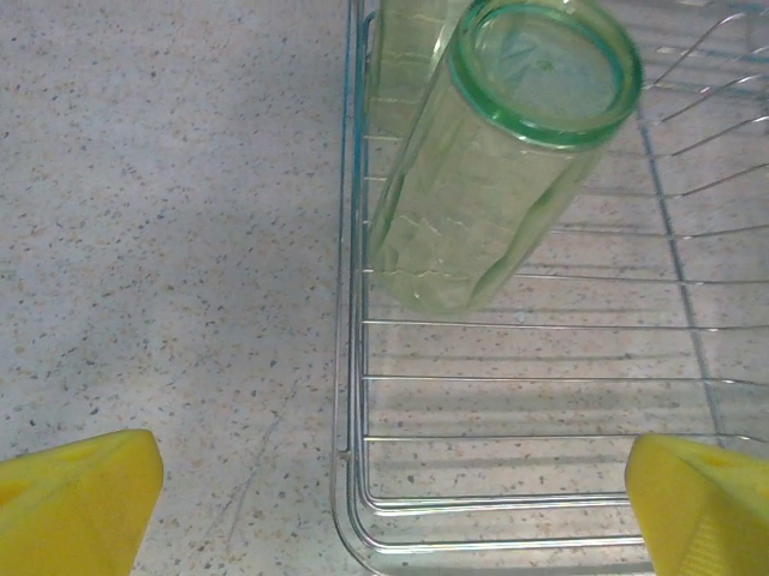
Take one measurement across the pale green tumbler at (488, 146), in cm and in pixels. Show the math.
True span: about 6.3 cm
Edges: (421, 100), (569, 202)
Span in the image = sqrt((569 - 421)^2 + (202 - 100)^2) = 180 px
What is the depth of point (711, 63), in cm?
39.7
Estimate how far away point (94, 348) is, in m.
0.248
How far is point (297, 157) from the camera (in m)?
0.307
